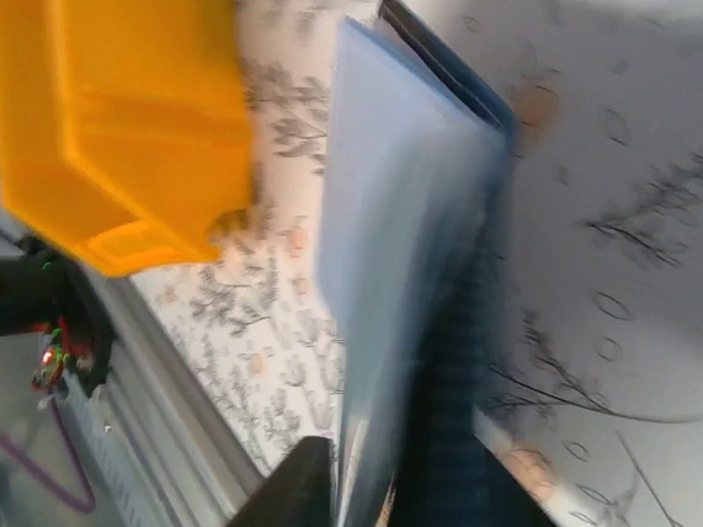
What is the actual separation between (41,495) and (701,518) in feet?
2.08

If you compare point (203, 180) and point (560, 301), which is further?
point (203, 180)

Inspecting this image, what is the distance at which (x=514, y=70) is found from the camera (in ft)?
0.49

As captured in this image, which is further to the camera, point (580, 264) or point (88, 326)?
point (88, 326)

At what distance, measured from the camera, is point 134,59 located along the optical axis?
0.21m

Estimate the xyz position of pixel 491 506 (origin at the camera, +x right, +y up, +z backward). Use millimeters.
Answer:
(17, -30, -63)

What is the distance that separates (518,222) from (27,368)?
587 millimetres

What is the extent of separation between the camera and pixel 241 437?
271mm

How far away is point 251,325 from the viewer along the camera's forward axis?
258mm

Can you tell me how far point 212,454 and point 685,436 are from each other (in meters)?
0.24

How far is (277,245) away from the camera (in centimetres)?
23.9

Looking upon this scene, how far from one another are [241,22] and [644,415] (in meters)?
0.23

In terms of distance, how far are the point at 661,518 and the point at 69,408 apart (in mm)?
475

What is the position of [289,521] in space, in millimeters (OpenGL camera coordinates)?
(-7, -31, -62)

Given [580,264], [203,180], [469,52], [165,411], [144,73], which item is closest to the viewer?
[580,264]

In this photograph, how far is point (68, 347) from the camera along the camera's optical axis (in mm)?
426

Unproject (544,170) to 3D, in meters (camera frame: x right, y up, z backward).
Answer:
(0.054, 0.026, -0.143)

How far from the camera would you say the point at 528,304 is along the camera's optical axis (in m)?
0.15

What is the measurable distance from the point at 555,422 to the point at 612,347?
0.03m

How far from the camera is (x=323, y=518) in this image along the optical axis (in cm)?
6.9

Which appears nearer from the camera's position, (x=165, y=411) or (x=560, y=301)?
(x=560, y=301)

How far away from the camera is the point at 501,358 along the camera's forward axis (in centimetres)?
15.6

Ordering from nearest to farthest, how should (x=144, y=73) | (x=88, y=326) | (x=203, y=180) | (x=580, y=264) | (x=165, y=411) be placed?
1. (x=580, y=264)
2. (x=144, y=73)
3. (x=203, y=180)
4. (x=165, y=411)
5. (x=88, y=326)
